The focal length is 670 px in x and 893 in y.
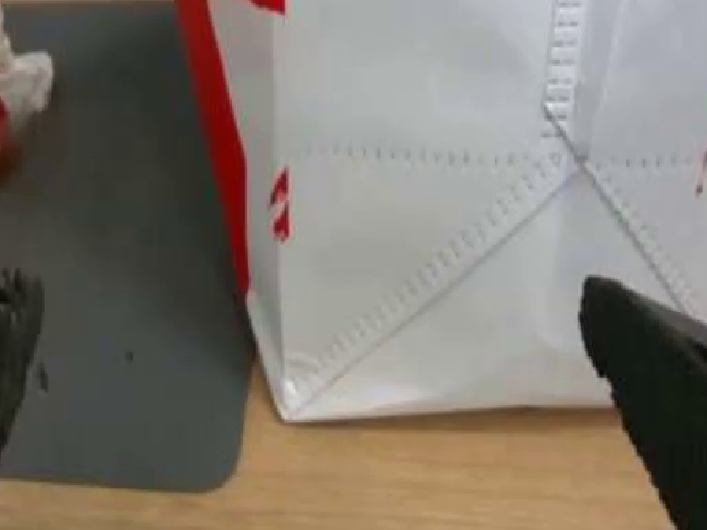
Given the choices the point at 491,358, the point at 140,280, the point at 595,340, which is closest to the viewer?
the point at 595,340

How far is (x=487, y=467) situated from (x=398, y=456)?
0.122ft

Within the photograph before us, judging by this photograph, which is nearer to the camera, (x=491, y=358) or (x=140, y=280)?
(x=491, y=358)

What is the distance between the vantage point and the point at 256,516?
265 millimetres

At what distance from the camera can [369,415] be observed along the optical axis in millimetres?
293

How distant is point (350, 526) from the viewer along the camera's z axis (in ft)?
0.88

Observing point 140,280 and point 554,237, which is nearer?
point 554,237

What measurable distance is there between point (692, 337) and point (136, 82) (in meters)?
0.45

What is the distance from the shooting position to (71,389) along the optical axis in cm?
29.5

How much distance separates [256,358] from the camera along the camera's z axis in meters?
0.32

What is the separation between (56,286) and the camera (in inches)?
13.29

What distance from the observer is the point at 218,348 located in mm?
317

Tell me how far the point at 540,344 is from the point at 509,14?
0.11 m

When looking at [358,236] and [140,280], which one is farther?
[140,280]

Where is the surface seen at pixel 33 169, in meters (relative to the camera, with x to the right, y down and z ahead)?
(-0.204, -0.046, 0.405)

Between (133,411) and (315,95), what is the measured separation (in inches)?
5.42

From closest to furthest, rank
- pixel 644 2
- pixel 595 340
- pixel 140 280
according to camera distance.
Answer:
pixel 595 340
pixel 644 2
pixel 140 280

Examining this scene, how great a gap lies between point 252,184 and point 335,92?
49 millimetres

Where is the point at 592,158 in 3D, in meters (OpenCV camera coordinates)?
(0.081, -0.027, 0.245)

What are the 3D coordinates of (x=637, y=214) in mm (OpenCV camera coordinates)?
(101, -13, 256)

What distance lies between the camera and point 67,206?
1.257 feet

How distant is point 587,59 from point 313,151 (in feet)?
0.31

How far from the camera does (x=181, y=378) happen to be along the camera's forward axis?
0.999 feet
